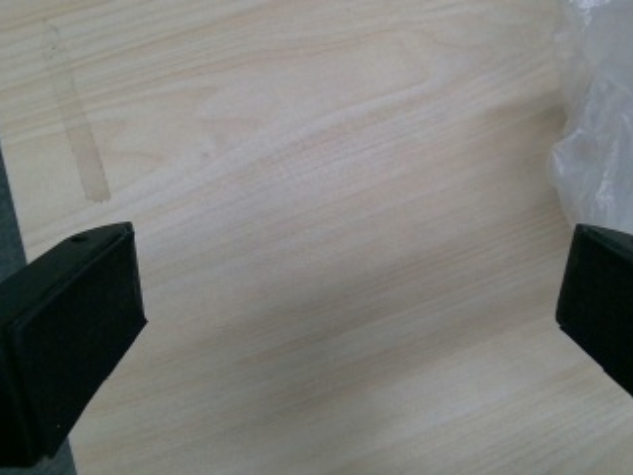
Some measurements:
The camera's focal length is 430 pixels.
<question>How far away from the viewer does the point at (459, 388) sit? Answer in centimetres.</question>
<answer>15.0</answer>
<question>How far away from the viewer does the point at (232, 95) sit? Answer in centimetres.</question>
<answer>17.6</answer>
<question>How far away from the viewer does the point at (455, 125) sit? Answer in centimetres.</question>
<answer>17.4</answer>
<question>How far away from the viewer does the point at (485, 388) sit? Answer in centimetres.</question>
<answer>15.0</answer>
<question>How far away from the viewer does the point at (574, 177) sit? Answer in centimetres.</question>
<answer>16.9</answer>
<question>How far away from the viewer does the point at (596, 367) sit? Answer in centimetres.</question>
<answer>15.2</answer>
